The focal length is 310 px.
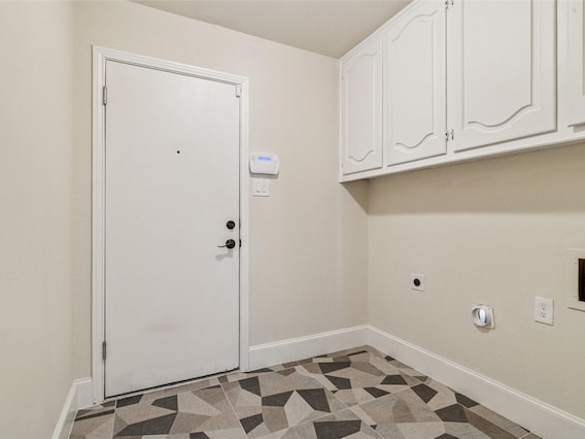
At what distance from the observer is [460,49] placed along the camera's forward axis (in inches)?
63.4

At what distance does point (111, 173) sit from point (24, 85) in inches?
35.6

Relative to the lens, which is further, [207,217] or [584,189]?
[207,217]

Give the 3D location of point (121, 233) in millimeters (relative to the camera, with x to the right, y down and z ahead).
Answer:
(-1053, 85, 1917)

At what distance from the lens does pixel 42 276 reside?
1220mm

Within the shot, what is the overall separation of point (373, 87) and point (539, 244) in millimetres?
1461

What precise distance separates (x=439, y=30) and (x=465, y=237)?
4.00 ft

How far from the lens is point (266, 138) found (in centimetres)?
234

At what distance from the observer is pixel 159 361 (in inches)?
78.8

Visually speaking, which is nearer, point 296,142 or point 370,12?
point 370,12

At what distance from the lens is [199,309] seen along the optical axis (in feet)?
6.92

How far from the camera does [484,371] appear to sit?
1779mm

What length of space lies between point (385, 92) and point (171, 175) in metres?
1.56

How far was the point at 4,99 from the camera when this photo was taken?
0.88 metres

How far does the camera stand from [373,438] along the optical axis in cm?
150

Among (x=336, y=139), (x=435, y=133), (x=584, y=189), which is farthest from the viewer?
(x=336, y=139)

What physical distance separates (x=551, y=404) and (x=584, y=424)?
0.13 meters

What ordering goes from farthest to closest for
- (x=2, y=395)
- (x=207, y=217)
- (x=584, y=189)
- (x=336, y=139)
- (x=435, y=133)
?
(x=336, y=139), (x=207, y=217), (x=435, y=133), (x=584, y=189), (x=2, y=395)

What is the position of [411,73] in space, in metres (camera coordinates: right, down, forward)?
(0.75, -0.91, 1.92)

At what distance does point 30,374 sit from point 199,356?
1156 millimetres

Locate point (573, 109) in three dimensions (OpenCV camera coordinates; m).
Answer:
(1.11, -0.44, 1.21)

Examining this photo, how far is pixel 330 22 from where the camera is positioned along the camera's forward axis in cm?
214

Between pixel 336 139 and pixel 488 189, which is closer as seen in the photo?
pixel 488 189
